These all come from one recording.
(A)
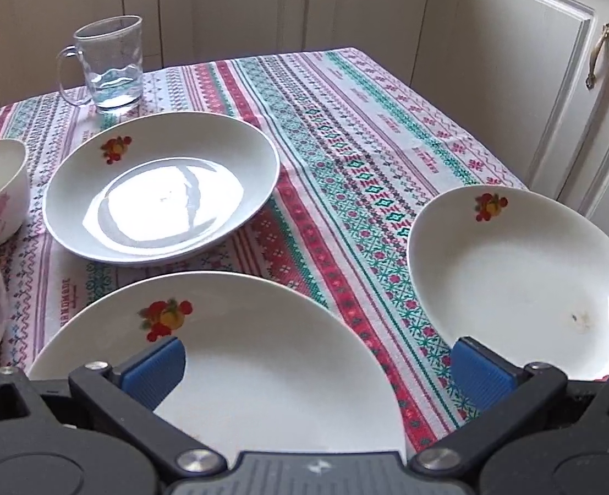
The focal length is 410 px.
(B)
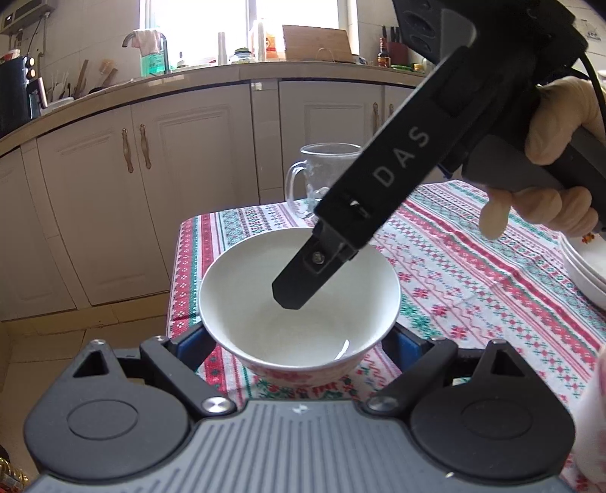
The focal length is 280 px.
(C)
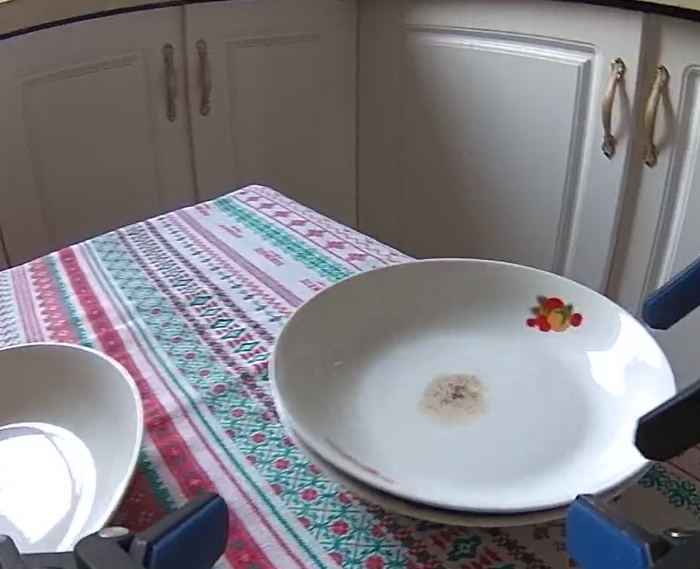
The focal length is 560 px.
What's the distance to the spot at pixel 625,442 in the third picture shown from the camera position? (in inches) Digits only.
8.4
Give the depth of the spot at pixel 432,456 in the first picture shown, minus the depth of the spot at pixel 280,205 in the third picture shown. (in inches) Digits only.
-18.2
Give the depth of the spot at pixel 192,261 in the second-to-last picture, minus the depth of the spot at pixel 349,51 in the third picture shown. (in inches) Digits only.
-31.5
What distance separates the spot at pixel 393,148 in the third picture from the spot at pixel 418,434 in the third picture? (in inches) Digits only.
37.6
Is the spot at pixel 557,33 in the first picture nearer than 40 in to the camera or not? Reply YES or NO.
YES
